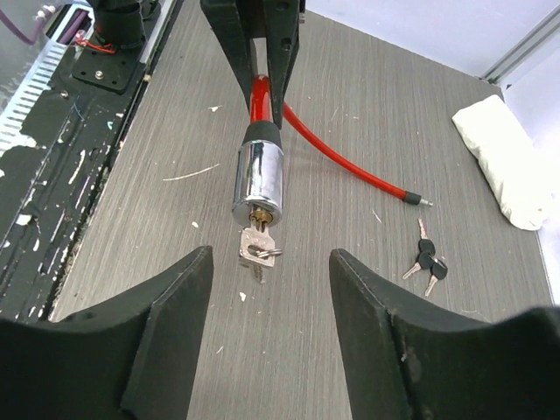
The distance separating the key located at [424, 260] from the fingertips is 42 centimeters.
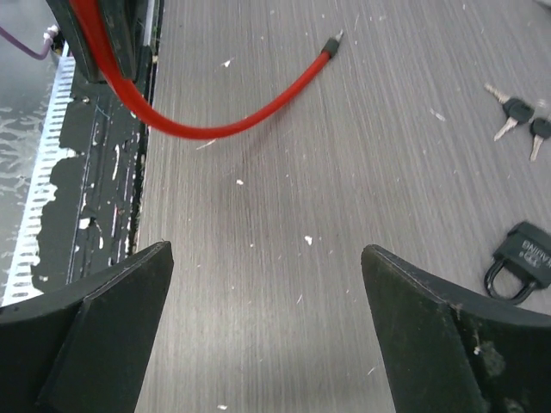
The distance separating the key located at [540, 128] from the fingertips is 45 centimeters.
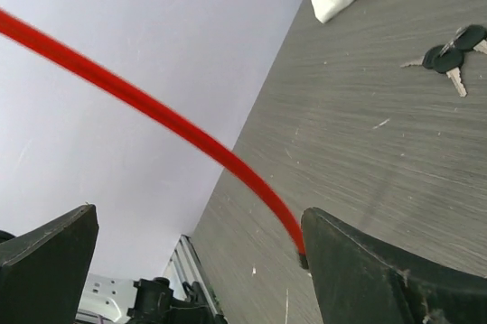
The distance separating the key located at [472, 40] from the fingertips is 37 centimeters.
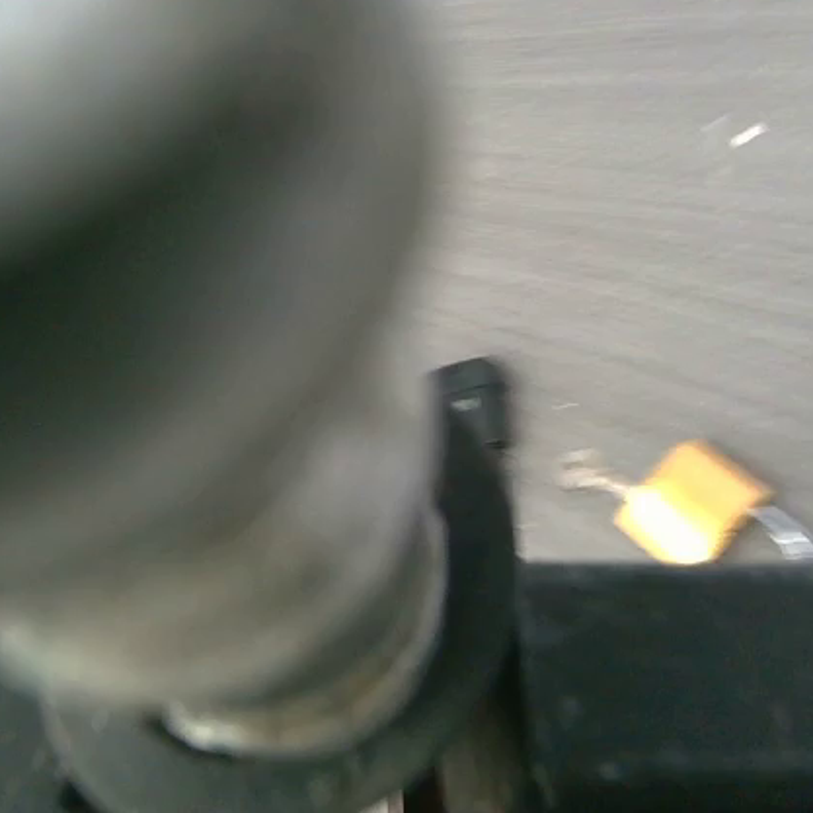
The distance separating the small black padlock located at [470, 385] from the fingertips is 26 centimeters.
